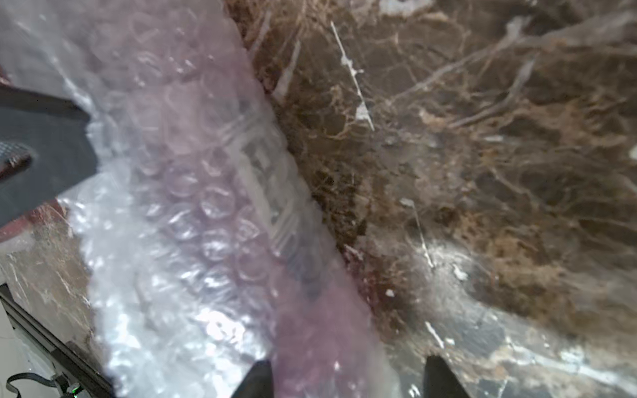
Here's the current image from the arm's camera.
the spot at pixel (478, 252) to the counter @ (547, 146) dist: 3.6 cm.
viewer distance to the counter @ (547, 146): 8.2 cm.
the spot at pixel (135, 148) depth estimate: 9.9 cm.
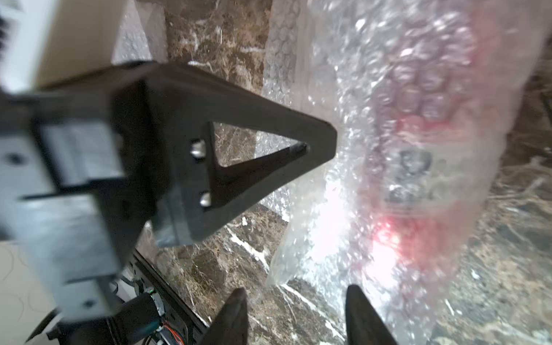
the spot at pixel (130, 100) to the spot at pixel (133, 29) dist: 25.4 cm.
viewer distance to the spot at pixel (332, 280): 21.1 cm.
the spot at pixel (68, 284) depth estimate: 7.7 cm.
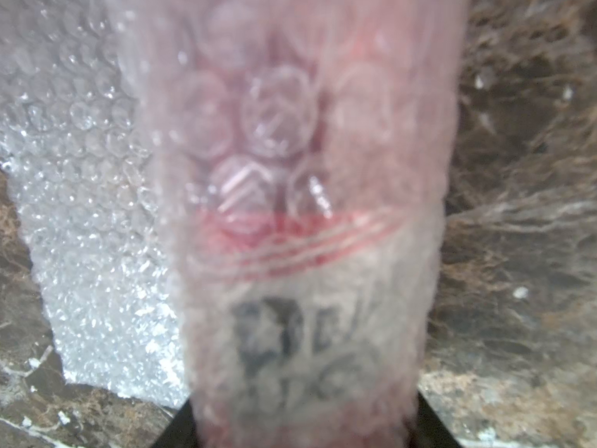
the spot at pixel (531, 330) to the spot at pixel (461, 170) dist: 5.8 cm.
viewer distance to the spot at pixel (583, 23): 6.3 cm.
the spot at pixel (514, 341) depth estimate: 8.8 cm.
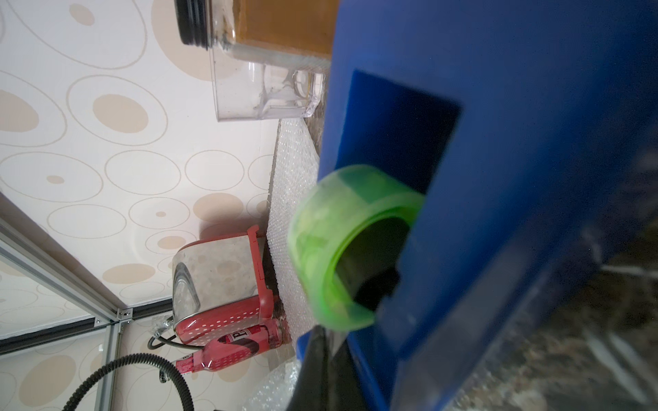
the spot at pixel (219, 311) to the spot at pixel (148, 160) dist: 27.7 cm.
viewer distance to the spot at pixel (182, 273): 45.0 cm.
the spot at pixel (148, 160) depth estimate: 38.4 cm.
